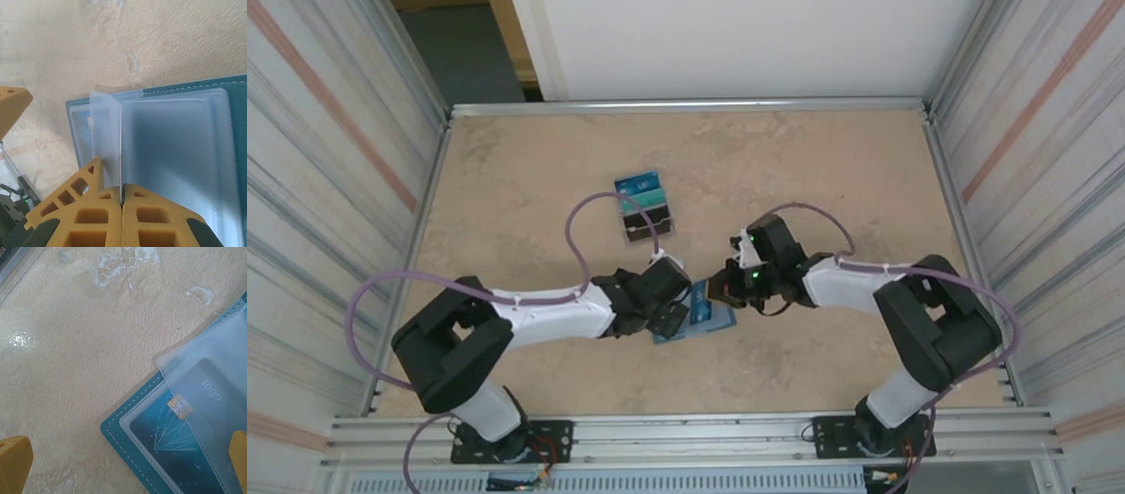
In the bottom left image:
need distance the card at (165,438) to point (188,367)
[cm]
3.9 cm
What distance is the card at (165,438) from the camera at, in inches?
4.1 in
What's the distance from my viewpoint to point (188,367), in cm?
10.2 cm
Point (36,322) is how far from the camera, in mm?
132 mm
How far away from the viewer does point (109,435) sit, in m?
0.112 m
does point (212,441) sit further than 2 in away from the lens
yep
